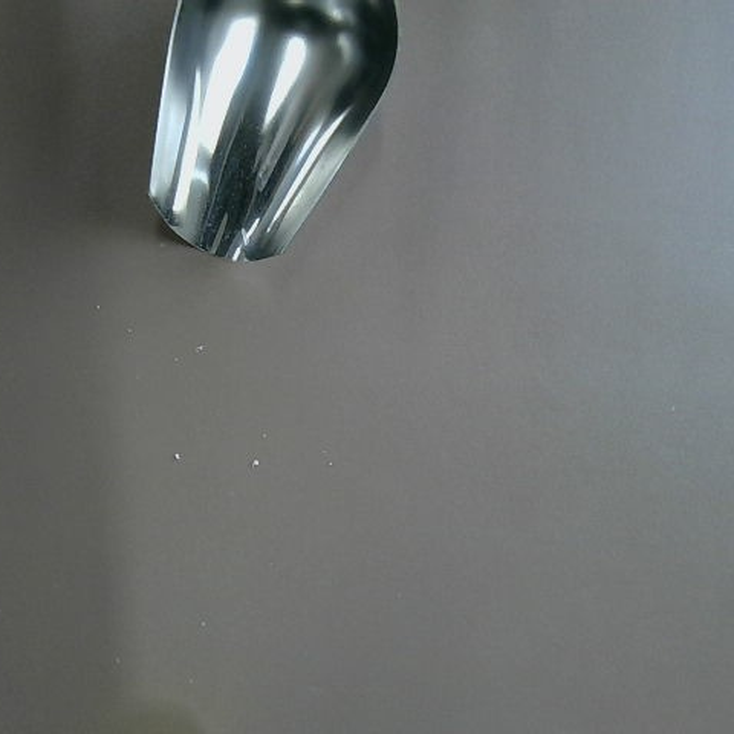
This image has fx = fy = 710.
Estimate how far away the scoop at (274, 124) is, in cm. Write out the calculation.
Actual size ≈ 8.8 cm
Opposite edges: (159, 108), (358, 137)
Size in pixels = sqrt((358 - 159)^2 + (137 - 108)^2) = 201 px
Distance from the camera = focal length * actual size / size in pixels = 710 * 8.8 / 201 = 31.1 cm
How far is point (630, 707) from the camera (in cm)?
38.3
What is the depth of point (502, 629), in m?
0.374
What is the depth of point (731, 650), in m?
0.386
